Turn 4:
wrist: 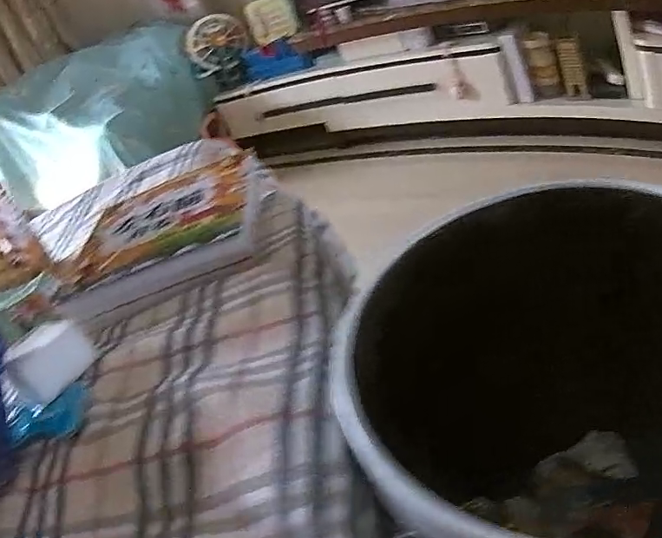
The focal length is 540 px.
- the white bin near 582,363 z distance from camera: 27.6 cm
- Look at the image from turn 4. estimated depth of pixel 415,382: 23.7 cm
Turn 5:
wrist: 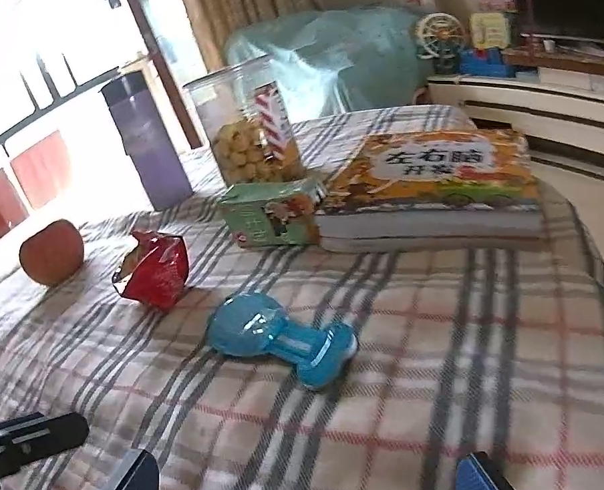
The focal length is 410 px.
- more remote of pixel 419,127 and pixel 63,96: pixel 63,96
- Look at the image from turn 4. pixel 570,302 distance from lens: 26.8 cm
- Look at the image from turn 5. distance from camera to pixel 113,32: 281.9 cm
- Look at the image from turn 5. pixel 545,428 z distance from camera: 11.8 cm
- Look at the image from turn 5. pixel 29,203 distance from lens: 278.6 cm
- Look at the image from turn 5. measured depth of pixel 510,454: 11.9 cm
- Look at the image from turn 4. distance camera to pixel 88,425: 24.8 cm
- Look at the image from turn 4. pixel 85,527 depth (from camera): 19.1 cm
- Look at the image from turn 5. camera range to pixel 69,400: 23.7 cm
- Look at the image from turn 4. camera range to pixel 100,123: 172.4 cm
